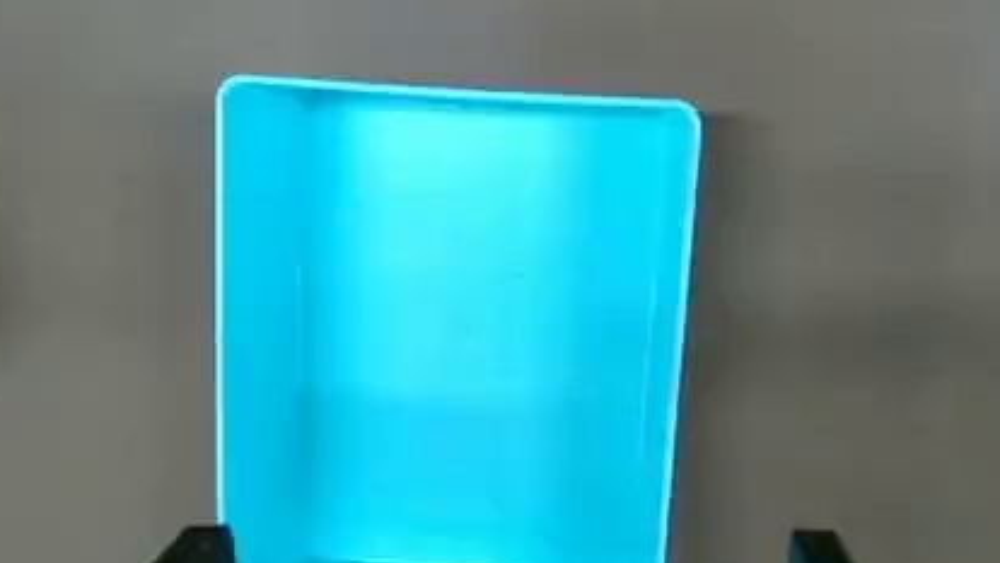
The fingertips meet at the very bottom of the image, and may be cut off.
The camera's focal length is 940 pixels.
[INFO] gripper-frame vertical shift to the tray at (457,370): Down 8.4 cm.
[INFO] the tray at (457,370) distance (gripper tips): 43.2 cm.
